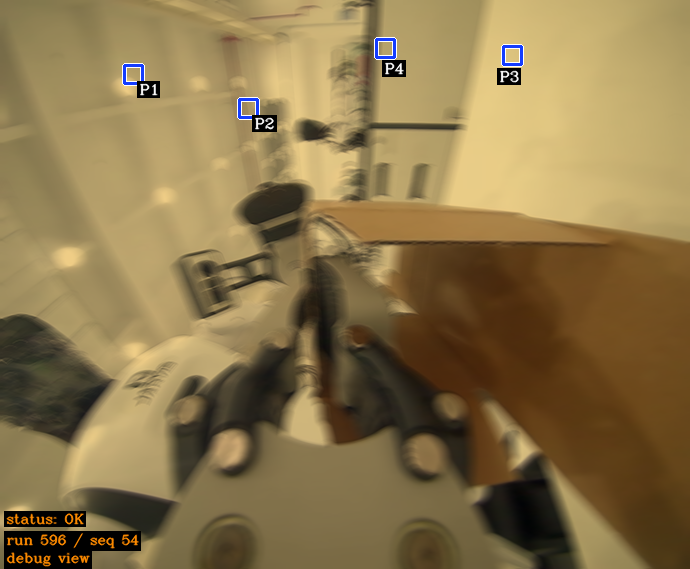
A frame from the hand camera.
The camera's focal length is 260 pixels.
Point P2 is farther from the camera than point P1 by 2.751 m.
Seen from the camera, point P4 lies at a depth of 0.672 m.
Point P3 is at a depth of 0.357 m.
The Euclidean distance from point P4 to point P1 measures 4.838 m.
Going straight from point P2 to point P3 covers 7.491 m.
